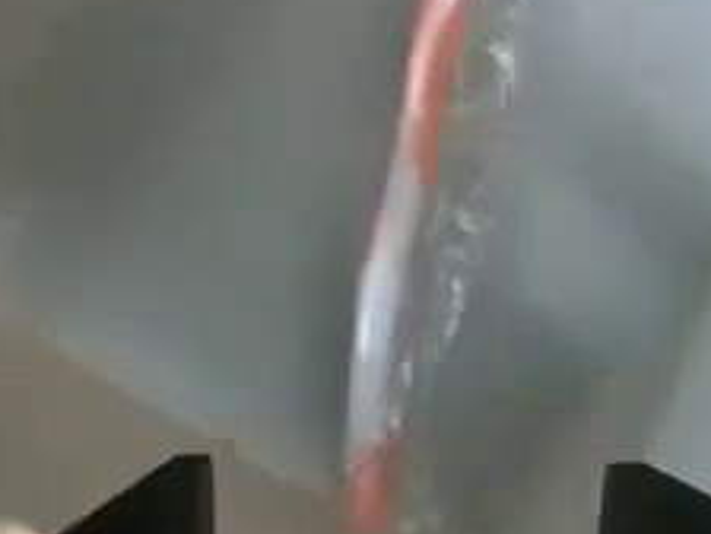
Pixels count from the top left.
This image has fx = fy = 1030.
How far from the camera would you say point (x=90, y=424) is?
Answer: 7.9 inches
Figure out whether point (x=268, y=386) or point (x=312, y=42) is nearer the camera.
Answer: Point (x=312, y=42)
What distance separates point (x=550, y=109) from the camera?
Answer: 7.5 inches
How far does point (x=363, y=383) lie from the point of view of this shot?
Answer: 8.1 inches
